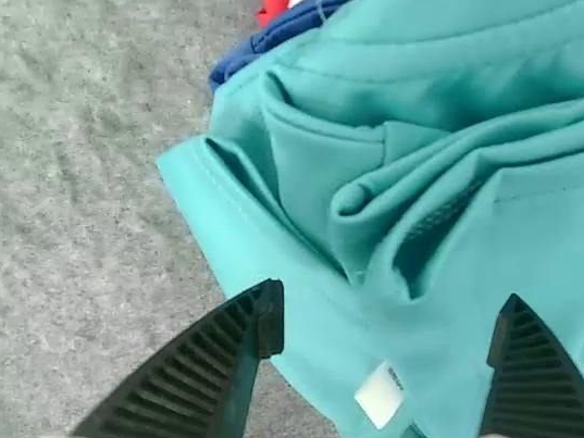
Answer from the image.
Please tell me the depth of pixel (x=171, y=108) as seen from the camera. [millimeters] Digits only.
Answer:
217
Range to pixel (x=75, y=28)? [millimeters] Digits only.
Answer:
207
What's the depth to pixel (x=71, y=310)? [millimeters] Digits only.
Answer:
254
